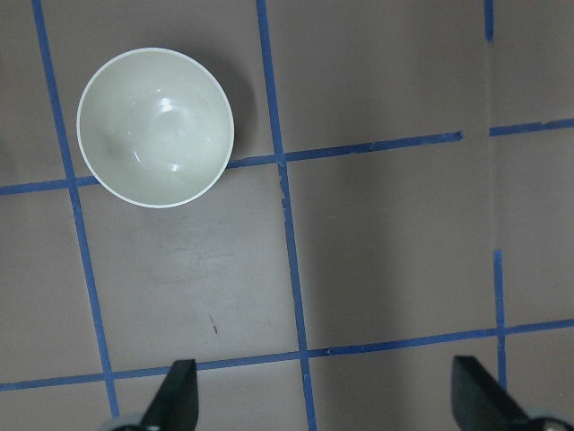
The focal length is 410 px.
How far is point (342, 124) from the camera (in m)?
0.465
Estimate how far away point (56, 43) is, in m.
0.453
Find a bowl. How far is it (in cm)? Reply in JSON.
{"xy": [154, 120], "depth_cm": 46.4}
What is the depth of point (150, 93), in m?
0.452
